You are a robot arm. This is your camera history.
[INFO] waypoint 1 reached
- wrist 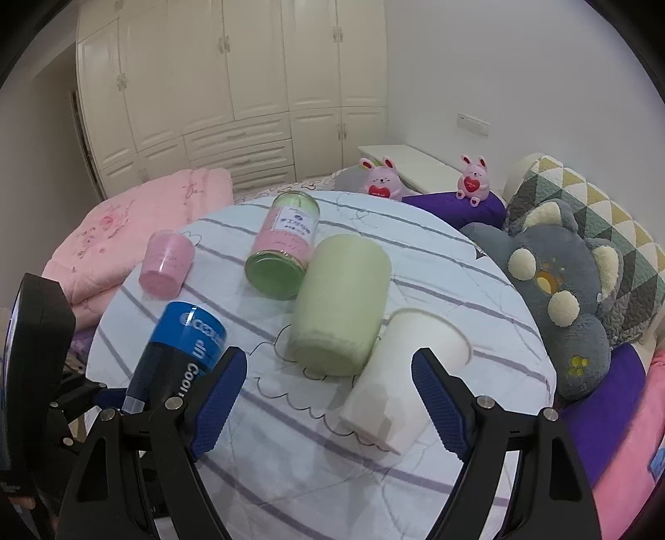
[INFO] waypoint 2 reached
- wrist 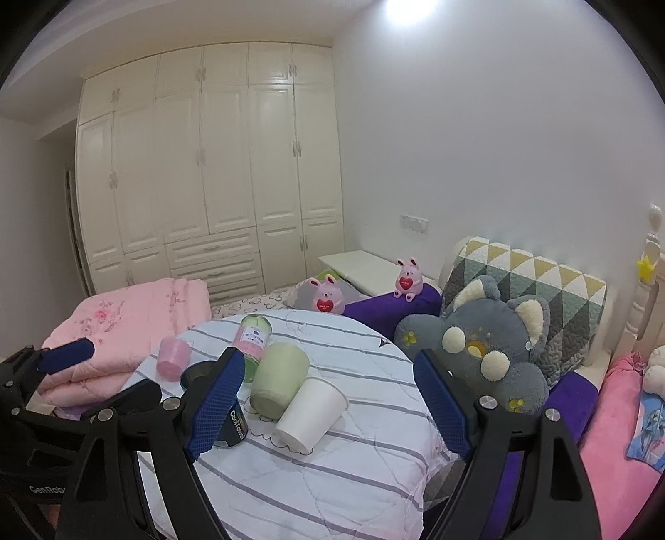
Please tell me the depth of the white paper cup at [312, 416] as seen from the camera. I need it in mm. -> 282
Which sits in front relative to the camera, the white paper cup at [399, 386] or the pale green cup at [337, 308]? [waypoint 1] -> white paper cup
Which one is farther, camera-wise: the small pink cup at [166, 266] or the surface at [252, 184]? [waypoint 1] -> surface at [252, 184]
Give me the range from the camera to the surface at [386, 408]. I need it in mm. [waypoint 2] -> 341
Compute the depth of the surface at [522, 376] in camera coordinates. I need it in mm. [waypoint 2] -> 528
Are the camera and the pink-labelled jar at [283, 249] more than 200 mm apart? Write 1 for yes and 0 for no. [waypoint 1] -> 1
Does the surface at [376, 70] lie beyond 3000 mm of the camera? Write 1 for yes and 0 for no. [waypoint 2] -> 0
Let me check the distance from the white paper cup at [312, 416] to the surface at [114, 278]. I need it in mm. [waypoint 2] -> 2237
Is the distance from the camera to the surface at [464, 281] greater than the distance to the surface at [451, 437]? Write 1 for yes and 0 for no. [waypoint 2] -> 1
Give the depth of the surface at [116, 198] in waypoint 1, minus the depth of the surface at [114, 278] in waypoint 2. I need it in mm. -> -576
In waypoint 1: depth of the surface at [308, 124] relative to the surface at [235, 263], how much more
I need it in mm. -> 1318
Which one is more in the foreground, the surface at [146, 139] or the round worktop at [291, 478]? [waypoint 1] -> round worktop at [291, 478]
